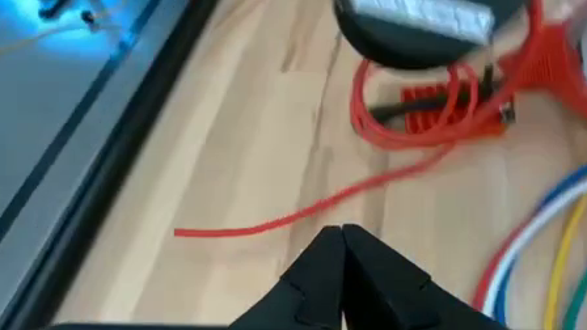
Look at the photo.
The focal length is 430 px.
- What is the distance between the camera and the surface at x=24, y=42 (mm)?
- 2215 mm
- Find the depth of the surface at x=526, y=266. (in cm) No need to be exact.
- 23 cm
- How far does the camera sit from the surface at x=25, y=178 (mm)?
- 1561 mm
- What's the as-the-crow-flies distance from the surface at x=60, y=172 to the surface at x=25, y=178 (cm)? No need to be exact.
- 15 cm
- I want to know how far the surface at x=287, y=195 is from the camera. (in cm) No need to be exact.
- 29 cm
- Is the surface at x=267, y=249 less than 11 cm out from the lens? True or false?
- false
